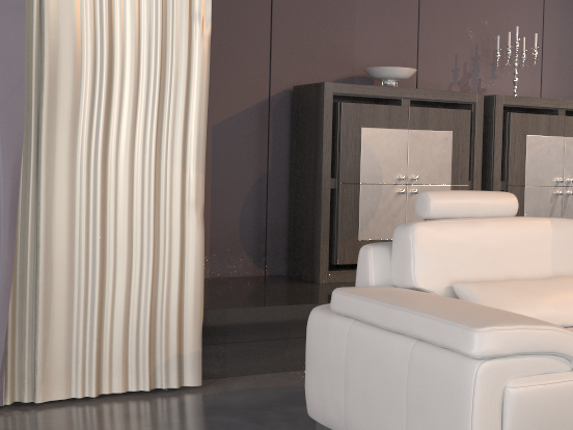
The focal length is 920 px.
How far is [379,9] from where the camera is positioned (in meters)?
5.45

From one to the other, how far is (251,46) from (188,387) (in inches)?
82.0

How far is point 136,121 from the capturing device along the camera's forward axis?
363cm

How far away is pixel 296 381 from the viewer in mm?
3982

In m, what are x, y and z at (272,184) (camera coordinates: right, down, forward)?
(-0.08, -0.17, 5.20)

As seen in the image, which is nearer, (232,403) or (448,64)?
(232,403)

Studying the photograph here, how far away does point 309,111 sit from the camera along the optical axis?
500 cm

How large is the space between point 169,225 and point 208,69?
66 cm

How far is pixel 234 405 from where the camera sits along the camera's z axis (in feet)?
11.7

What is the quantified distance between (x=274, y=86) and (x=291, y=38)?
293mm

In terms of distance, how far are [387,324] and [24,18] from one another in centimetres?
168

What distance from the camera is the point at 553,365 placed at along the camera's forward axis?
8.20ft

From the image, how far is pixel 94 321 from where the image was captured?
3.58 m

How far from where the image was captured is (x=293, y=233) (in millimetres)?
5183

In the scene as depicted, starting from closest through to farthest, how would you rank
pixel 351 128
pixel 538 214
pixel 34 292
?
pixel 34 292
pixel 351 128
pixel 538 214

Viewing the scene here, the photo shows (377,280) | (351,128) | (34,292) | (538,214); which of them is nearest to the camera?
(377,280)

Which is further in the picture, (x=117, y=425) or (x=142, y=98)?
(x=142, y=98)

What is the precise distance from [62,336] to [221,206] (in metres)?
1.68

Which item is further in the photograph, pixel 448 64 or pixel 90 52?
pixel 448 64

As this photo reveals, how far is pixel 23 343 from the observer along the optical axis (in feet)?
11.4

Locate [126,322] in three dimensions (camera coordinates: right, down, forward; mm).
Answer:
(-633, 424, 3656)

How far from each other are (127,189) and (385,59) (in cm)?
238

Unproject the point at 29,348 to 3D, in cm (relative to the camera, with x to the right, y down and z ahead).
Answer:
(-97, 50, 349)
